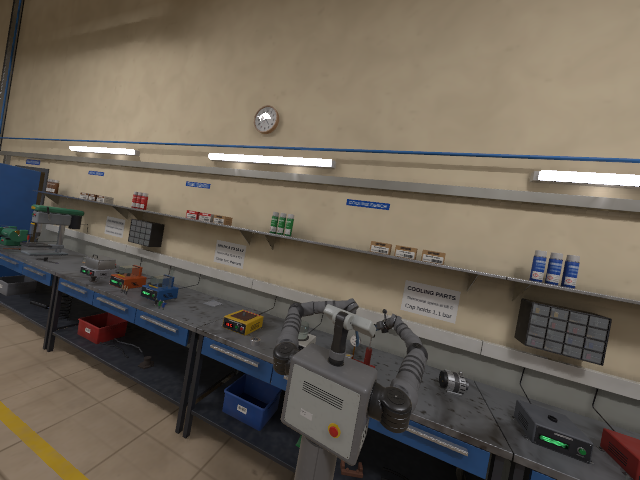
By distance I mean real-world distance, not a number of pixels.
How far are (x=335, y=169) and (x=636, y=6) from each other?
91.28 inches

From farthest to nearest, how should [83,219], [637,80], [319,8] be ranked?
[83,219] > [319,8] > [637,80]

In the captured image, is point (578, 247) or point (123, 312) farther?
point (123, 312)

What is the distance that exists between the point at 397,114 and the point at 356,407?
222.4 cm

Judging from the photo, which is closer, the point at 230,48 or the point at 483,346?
the point at 483,346

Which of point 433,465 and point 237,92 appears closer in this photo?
point 433,465

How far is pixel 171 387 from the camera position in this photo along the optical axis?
208.2cm

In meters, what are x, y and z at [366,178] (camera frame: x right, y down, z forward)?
(0.433, -0.573, 2.166)

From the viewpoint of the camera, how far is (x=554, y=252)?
167.9cm

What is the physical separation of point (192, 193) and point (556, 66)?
11.850ft

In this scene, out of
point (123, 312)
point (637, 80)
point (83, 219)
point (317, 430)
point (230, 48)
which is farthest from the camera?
point (83, 219)

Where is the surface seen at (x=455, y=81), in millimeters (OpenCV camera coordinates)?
(1138, -1331, 1952)

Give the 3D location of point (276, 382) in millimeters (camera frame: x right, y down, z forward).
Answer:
(-300, 984, 1604)

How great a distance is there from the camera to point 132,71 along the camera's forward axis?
134.07 inches

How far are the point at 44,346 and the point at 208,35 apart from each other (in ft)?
13.618

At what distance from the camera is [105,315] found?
286.4 centimetres

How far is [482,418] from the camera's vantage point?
53.85 inches

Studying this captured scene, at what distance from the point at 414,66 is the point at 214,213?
2.524 meters

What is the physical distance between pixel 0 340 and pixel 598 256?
5.742m

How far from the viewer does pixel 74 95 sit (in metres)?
3.893

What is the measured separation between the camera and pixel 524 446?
3.953 ft

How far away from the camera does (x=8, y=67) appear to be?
15.263ft

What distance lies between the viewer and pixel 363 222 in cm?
215.5
